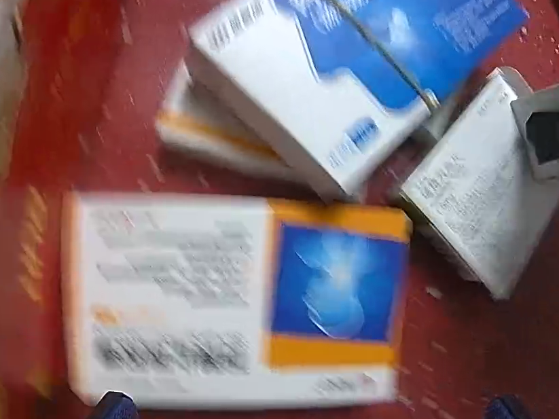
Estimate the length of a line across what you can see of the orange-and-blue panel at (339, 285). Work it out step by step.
Real span ≈ 5.3 cm
Endpoints: (271, 284), (403, 287)
Span in pixels = sqrt((403 - 271)^2 + (287 - 284)^2) = 132 px
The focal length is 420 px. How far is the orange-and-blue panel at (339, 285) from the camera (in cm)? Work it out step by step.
Depth = focal length * real span / span in pixels = 420 * 5.3 / 132 = 16.9 cm
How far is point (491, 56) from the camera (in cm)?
18.7
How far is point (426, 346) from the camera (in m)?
0.192
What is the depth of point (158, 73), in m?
0.153
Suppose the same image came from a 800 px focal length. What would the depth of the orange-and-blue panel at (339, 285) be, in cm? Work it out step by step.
Depth = focal length * real span / span in pixels = 800 * 5.3 / 132 = 32.1 cm
